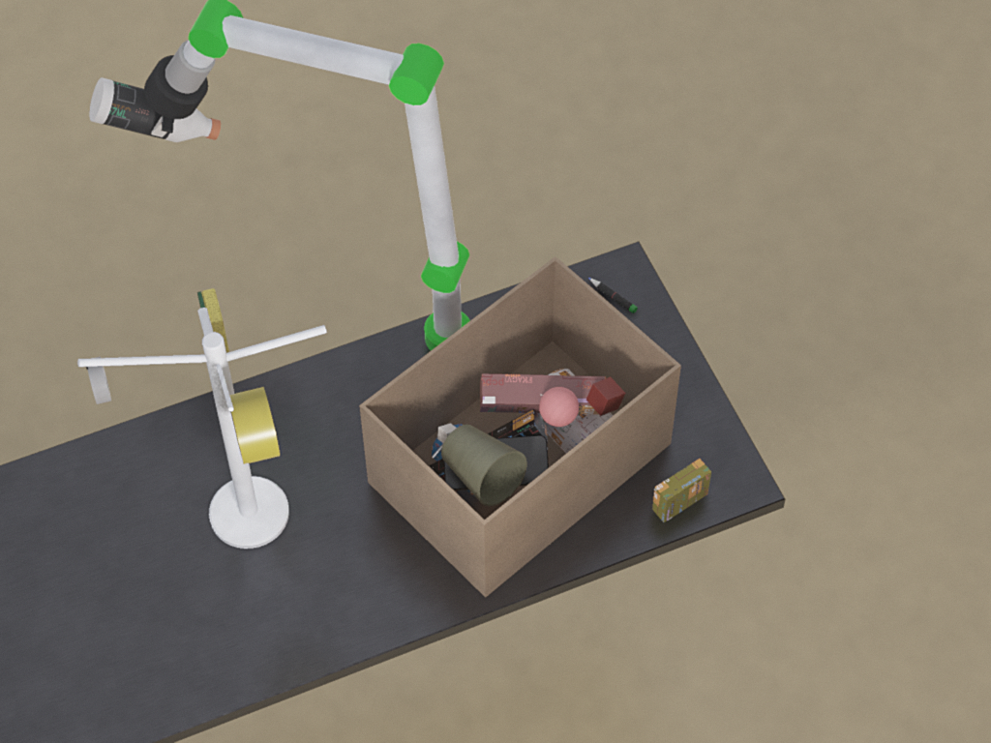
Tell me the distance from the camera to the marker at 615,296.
3.33 meters
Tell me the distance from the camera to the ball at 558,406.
3.00 meters
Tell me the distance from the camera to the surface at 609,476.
3.10 meters
